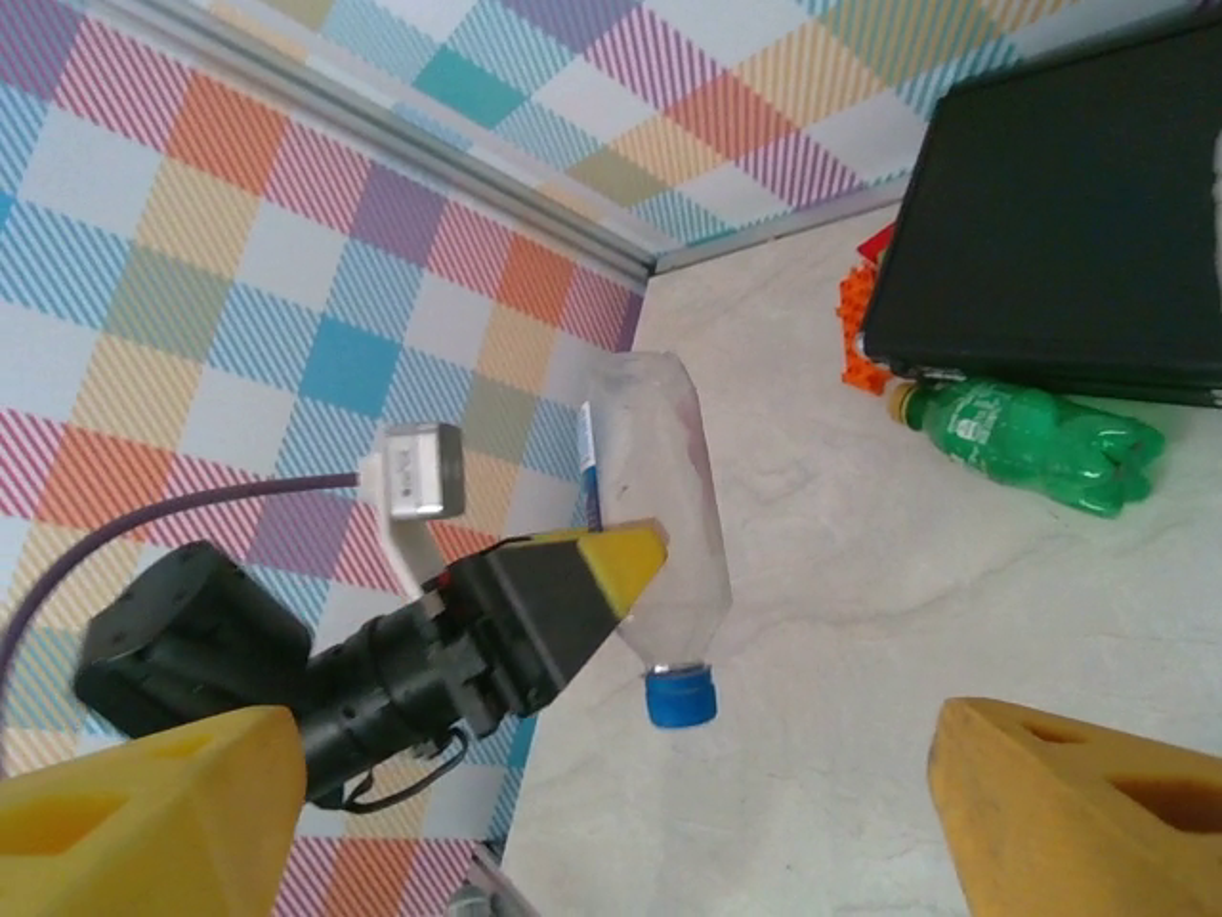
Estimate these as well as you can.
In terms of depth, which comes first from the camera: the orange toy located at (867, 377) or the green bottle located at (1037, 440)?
the green bottle

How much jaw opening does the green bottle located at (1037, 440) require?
56 mm

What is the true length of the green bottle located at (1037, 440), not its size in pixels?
155 mm

